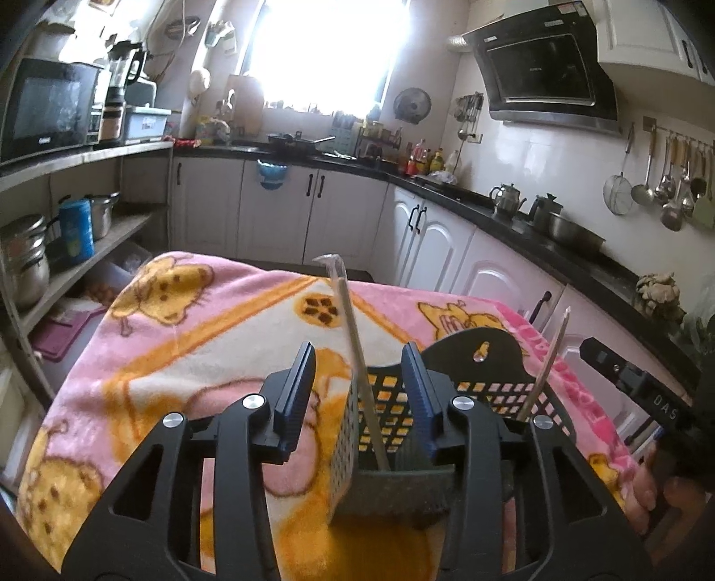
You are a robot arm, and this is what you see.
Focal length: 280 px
**Which has the lower depth value, the spot at [161, 131] or the spot at [338, 132]?**
The spot at [161, 131]

**In terms of distance from the camera, does the spot at [514, 122] exceed the spot at [491, 198]?**
Yes

**What distance separates the spot at [248, 209] from the camera?**
1.41 m

**what's the real distance the spot at [248, 209] to the spot at [338, 132]**
0.92 m

